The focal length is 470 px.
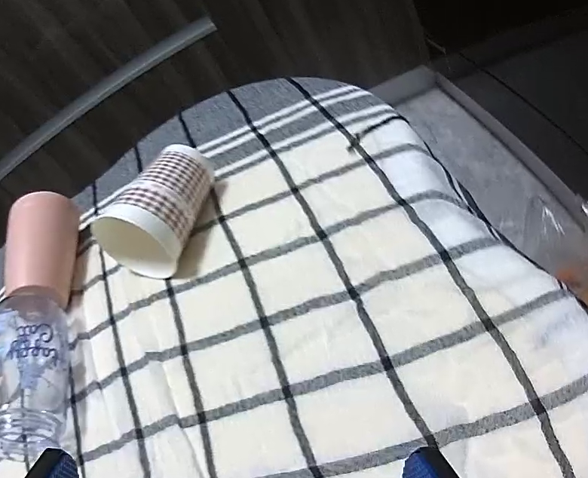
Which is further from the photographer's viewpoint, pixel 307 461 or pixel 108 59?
pixel 108 59

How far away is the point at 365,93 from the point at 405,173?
11.3 centimetres

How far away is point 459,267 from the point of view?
0.841 feet

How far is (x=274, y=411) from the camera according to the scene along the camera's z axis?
0.802ft

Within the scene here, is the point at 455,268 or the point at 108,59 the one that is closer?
the point at 455,268

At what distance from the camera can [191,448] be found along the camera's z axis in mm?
246

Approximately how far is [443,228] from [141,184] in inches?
8.27

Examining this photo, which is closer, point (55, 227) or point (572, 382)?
point (572, 382)

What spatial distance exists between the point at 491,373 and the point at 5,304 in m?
0.33

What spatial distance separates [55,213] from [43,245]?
0.122ft

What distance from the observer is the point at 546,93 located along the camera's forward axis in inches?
24.53

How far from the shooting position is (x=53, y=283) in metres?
0.35

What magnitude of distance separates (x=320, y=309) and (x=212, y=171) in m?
0.16

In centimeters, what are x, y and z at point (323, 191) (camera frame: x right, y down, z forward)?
(2.2, -3.4, 33.4)

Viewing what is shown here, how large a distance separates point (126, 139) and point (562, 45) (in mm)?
837

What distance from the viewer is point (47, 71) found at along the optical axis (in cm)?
77.9

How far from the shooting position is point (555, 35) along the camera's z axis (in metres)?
0.52

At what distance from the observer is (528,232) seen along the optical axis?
65.3 centimetres

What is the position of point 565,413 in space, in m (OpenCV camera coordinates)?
(0.133, 0.075, 0.184)

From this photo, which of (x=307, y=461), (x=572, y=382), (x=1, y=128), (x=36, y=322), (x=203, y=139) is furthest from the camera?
(x=1, y=128)

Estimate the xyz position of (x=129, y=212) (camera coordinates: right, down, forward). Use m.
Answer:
(-0.111, -0.020, 0.303)

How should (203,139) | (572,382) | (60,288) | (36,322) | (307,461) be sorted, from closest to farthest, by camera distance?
1. (572,382)
2. (307,461)
3. (36,322)
4. (60,288)
5. (203,139)

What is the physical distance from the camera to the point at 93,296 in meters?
0.37
